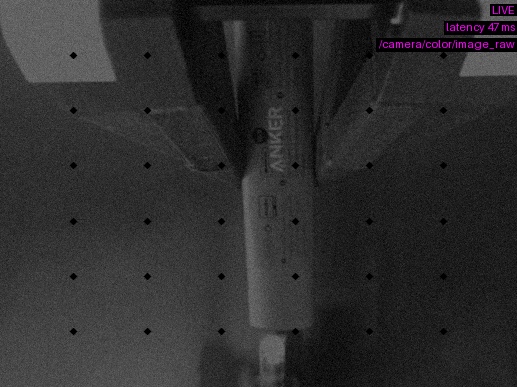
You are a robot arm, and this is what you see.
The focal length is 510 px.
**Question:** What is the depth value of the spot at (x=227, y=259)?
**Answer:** approx. 9.5 in

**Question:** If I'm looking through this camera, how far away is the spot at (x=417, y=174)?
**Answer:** approx. 8.8 in

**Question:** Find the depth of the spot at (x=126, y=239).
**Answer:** approx. 9.9 in

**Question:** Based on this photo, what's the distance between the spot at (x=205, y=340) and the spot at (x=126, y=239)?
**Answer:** approx. 2.4 in

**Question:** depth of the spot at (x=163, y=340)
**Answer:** approx. 9.7 in

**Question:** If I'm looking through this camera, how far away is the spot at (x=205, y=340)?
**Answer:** approx. 9.6 in

